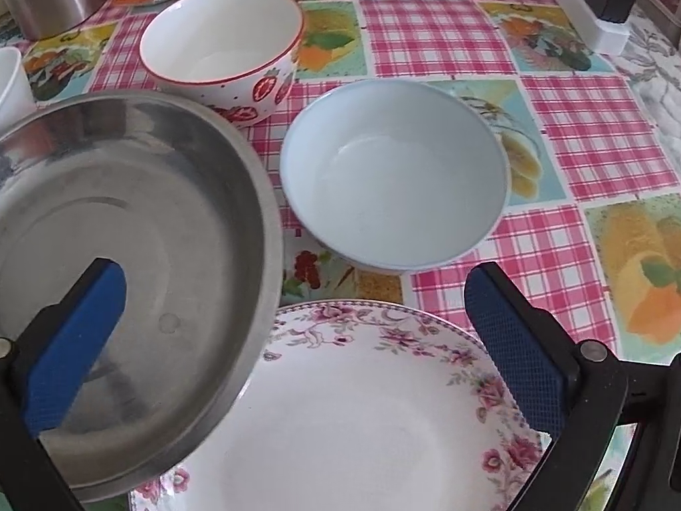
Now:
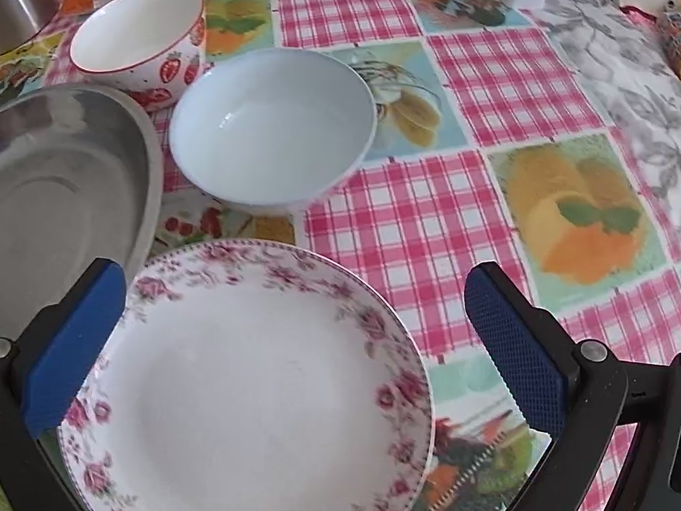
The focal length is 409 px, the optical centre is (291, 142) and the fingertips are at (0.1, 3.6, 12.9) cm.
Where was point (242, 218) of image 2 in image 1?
[343, 268]
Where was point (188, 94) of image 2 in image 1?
[296, 122]
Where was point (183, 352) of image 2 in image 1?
[277, 416]
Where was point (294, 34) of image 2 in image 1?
[387, 58]
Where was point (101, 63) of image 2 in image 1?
[178, 70]
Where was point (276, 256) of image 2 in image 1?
[397, 319]
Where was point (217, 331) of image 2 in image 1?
[319, 394]
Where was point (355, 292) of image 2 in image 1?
[478, 359]
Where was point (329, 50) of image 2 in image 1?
[426, 80]
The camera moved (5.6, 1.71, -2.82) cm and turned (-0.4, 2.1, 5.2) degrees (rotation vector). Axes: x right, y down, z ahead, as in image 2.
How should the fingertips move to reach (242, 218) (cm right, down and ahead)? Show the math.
Match in image 1: (343, 268)
Lens distortion: small
Without the rotation = (343, 268) rotated by (0.4, -2.1, -5.2) degrees = (339, 260)
Shift in x = 339 - 242 = 97 px
Pixels from centre = 339 - 291 = 48 px
Depth = (focal length * move right - pixels from centre * move ahead) / shift = (409 * 5.6 - 48 * (-2.82)) / 97 = (2290.4 - (-135.36)) / 97 = 2425.76 / 97 = 25.0 cm
Right of the camera = (x - centre x) * depth / focal length = (242 - 291) * 25.0 / 409 = -3.0 cm
Down from the camera = (y - centre y) * depth / focal length = (218 - 142) * 25.0 / 409 = 4.6 cm
Offset = (right, down, depth) - fingertips = (-3.0, 4.6, 25.0) - (0.1, 3.6, 12.9) = (-3.1, 1.0, 12.1) cm
Would closing now pinch that exact spot? no
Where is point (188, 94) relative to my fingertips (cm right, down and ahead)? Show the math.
Match in image 1: (296, 122)
Lens distortion: small
Without the rotation = (296, 122) rotated by (0.4, -2.1, -5.2) degrees = (279, 119)
Shift in x = 279 - 188 = 91 px
Pixels from centre = 279 - 291 = -12 px
Depth = (focal length * move right - pixels from centre * move ahead) / shift = (409 * 5.6 - (-12) * (-2.82)) / 91 = (2290.4 - 33.84) / 91 = 2256.56 / 91 = 24.8 cm
Right of the camera ≈ -6.4 cm
Down from the camera ≈ -3.0 cm
Offset = (right, down, depth) - fingertips = (-6.4, -3.0, 24.8) - (0.1, 3.6, 12.9) = (-6.5, -6.6, 11.9) cm
Would closing now pinch that exact spot? no
